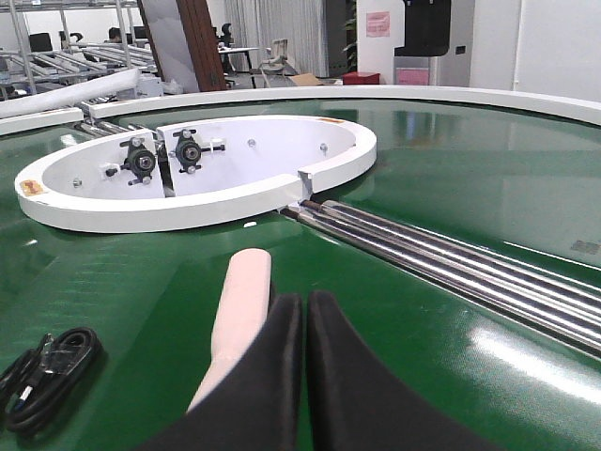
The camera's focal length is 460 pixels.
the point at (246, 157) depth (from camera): 1.145 m
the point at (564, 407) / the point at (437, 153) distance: 0.633 m
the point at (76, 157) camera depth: 0.909 m
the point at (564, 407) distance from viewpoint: 0.306 m
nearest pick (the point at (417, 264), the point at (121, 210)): the point at (417, 264)
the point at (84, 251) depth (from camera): 0.578 m
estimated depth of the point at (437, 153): 0.887 m
